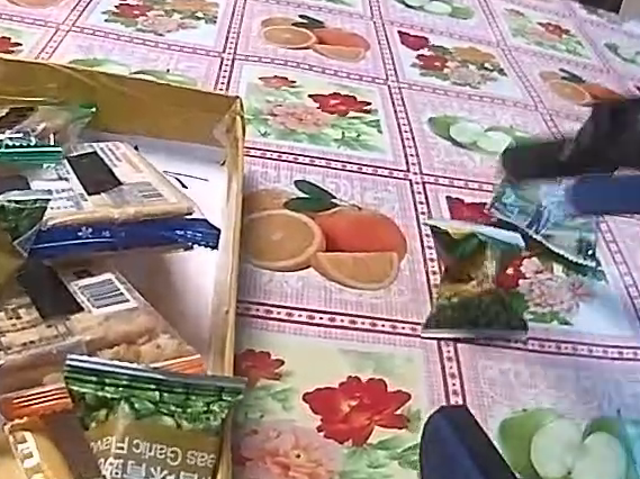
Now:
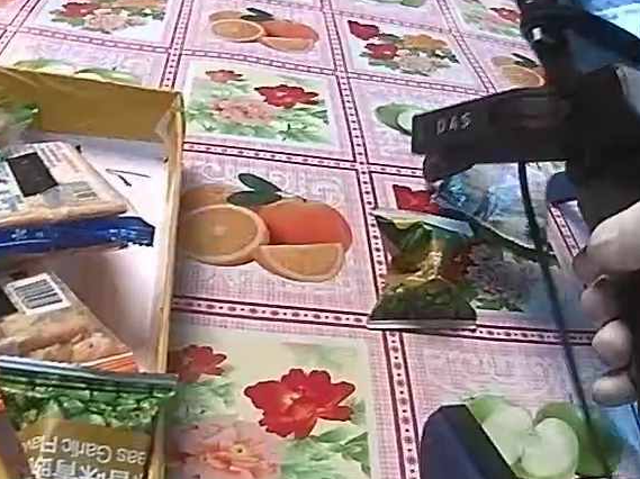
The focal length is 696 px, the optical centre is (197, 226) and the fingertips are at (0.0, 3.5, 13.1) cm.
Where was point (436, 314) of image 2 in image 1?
[489, 324]
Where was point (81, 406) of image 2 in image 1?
[151, 407]
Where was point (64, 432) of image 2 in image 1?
[134, 433]
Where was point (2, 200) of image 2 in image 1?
[66, 198]
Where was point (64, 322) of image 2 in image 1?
[131, 322]
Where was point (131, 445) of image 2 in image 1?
[200, 448]
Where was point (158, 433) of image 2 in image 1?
[226, 436]
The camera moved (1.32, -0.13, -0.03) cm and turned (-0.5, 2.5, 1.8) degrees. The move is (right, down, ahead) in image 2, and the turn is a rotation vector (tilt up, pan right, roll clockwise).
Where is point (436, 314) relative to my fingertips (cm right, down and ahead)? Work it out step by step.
Match in image 1: (489, 324)
Lens distortion: too large to triangulate
Estimated depth ≈ 30.4 cm
Right of the camera ≈ 11.0 cm
Down from the camera ≈ 4.0 cm
Offset = (right, down, depth) - fingertips = (11.0, 4.0, 30.4) - (0.0, 3.5, 13.1) = (11.0, 0.5, 17.3) cm
Is that point where the fingertips would close? no
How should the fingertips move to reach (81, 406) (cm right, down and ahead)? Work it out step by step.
Match in image 1: (151, 407)
Lens distortion: too large to triangulate
Estimated depth ≈ 18.4 cm
Right of the camera ≈ -3.2 cm
Down from the camera ≈ 4.9 cm
Offset = (right, down, depth) - fingertips = (-3.2, 4.9, 18.4) - (0.0, 3.5, 13.1) = (-3.2, 1.4, 5.3) cm
Is that point where the fingertips would close? no
